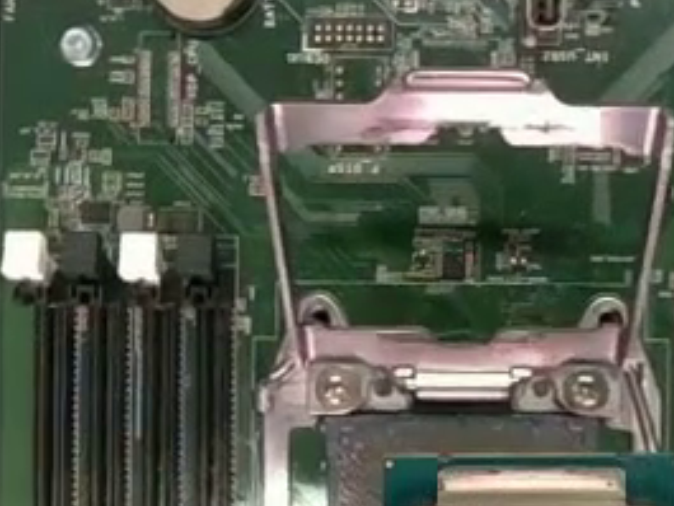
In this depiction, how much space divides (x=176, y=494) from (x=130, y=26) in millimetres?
91

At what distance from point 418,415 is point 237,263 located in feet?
0.151

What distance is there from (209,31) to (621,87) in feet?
0.266

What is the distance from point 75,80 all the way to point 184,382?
0.206ft

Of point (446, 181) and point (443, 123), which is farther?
point (446, 181)

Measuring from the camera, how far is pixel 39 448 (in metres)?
0.204

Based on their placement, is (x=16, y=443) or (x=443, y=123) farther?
(x=16, y=443)

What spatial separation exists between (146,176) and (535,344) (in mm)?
82

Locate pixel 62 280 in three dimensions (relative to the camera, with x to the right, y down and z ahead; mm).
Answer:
(-50, 5, 195)

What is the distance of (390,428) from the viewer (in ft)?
0.633

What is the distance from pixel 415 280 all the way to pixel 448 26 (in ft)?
0.165

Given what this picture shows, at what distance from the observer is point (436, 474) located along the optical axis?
0.499 ft

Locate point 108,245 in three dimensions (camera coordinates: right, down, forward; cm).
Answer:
(-4.1, -0.2, 19.0)

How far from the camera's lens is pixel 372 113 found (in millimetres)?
147

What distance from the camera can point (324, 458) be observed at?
0.651 feet

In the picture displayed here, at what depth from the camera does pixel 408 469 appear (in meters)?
0.152

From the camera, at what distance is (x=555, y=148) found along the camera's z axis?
19.2cm

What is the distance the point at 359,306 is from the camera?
0.199 meters

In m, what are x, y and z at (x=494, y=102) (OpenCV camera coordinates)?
(0.023, -0.022, 0.144)

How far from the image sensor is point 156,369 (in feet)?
0.659
